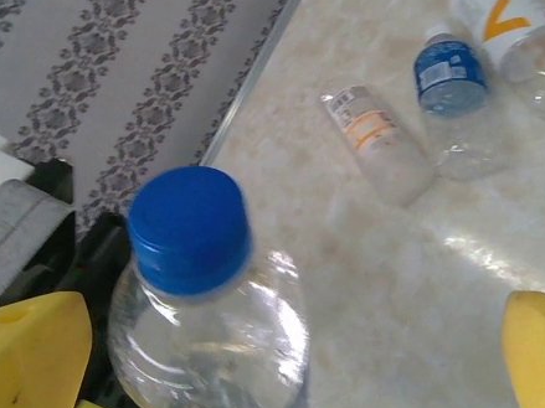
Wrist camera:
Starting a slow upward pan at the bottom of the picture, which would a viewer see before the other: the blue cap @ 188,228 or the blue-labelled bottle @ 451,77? The blue cap
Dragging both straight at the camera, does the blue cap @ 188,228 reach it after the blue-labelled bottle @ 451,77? No
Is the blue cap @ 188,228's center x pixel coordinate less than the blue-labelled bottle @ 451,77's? Yes
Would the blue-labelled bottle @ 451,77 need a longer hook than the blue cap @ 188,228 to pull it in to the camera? Yes
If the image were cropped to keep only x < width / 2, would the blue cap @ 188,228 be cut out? No
